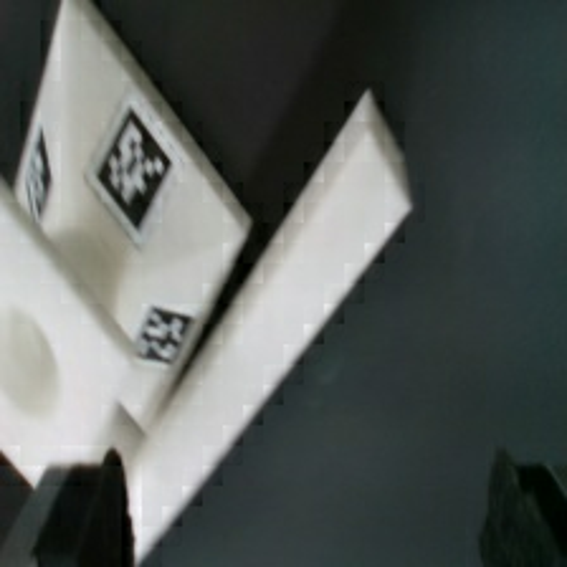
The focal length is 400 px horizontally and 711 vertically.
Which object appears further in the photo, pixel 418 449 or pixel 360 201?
pixel 418 449

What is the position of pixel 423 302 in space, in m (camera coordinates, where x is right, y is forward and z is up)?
(0.060, 0.175, -0.006)

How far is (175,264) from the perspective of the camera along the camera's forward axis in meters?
0.17

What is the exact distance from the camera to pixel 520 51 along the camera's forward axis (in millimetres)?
143

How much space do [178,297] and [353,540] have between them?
120mm

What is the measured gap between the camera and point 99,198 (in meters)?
0.16

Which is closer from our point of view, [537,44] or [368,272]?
[537,44]

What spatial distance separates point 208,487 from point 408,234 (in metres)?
0.13

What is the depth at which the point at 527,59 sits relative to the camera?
0.469 feet

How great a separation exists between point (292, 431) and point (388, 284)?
2.63 inches

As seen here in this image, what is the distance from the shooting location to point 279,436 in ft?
0.68

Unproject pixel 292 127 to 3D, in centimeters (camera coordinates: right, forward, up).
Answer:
(0.2, 16.3, 3.5)

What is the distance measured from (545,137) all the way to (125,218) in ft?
0.53

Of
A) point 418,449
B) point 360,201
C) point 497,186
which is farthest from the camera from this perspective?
point 418,449

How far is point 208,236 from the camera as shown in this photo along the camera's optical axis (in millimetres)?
169

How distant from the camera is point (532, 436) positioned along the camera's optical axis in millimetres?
184

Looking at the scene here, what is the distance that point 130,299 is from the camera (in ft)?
0.54

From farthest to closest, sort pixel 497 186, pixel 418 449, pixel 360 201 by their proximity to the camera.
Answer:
pixel 418 449 → pixel 497 186 → pixel 360 201

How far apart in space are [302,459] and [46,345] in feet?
0.40

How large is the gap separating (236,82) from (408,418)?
118 millimetres

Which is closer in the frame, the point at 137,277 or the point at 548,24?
the point at 548,24

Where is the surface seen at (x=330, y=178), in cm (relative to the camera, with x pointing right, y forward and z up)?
(1.5, 14.0, 2.0)

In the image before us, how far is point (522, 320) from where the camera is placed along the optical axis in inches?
6.68
